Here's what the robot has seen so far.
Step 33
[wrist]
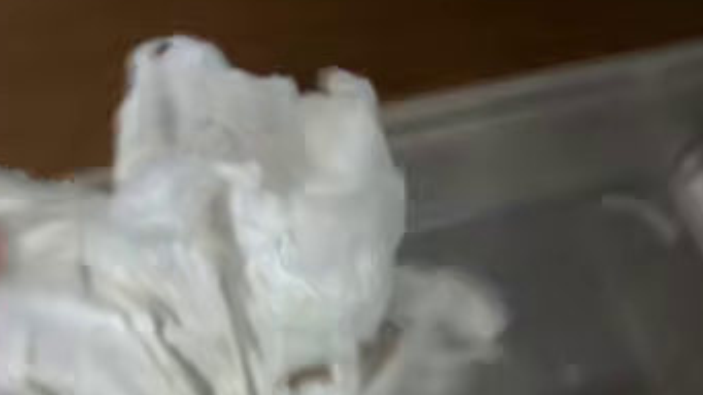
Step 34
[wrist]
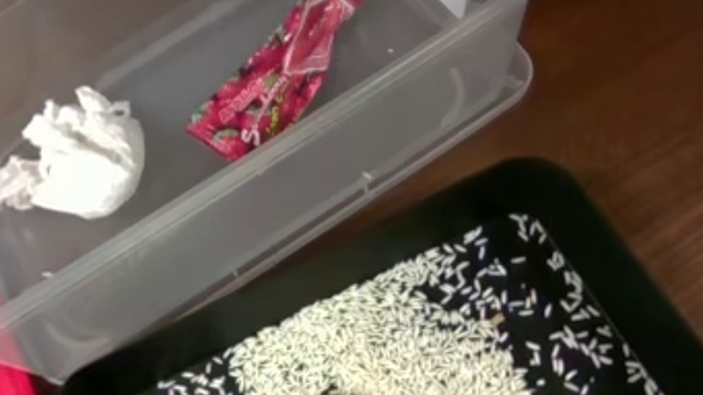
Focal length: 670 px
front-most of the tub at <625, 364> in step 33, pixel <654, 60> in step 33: pixel <654, 60> in step 33
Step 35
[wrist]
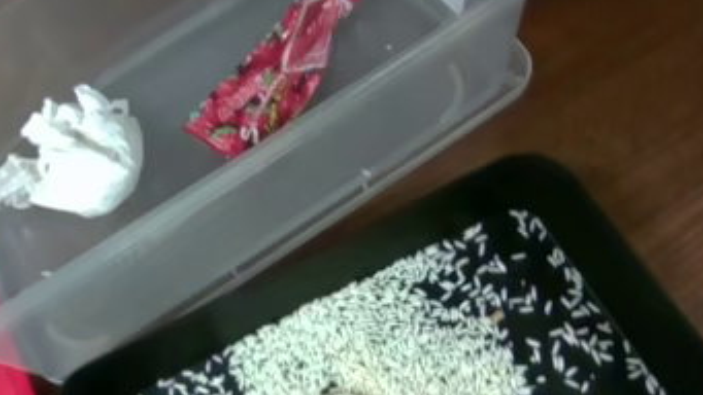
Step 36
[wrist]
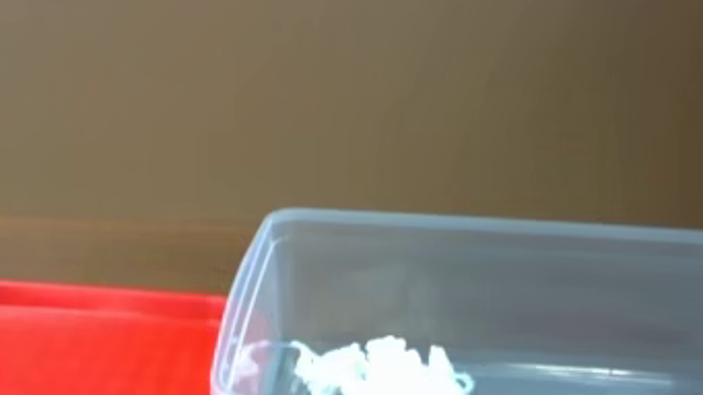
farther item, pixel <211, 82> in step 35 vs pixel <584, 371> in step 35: pixel <211, 82> in step 35
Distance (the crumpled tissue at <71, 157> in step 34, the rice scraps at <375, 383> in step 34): 20.0 cm
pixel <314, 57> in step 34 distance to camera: 39.3 cm
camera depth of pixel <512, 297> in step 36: 40.8 cm
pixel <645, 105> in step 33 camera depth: 28.0 cm
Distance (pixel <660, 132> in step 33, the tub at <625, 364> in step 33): 10.4 cm
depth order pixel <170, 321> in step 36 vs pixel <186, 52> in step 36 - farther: pixel <186, 52> in step 36
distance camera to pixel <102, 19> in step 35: 39.1 cm
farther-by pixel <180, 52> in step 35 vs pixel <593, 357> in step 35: 10.6 cm
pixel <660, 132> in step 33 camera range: 31.1 cm
